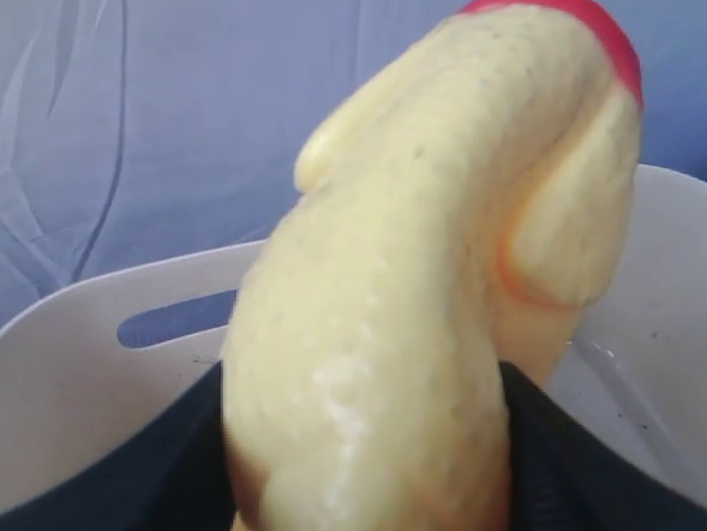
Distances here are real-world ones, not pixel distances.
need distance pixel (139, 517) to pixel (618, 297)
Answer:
Roughly 373 millimetres
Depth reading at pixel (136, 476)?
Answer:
Roughly 77 millimetres
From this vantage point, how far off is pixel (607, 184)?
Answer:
Roughly 118 millimetres
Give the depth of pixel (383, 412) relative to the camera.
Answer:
Roughly 78 millimetres
